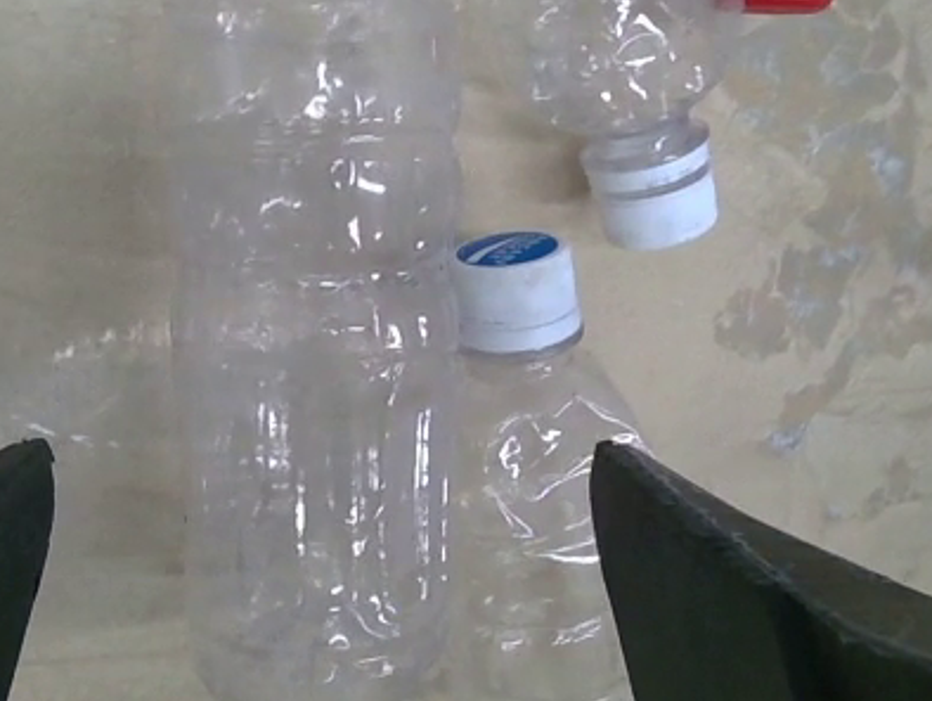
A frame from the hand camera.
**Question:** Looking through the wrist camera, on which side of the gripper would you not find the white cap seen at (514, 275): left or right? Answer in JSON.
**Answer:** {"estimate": "left"}

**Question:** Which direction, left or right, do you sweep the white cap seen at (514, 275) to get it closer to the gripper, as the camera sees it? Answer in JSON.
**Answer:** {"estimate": "left"}

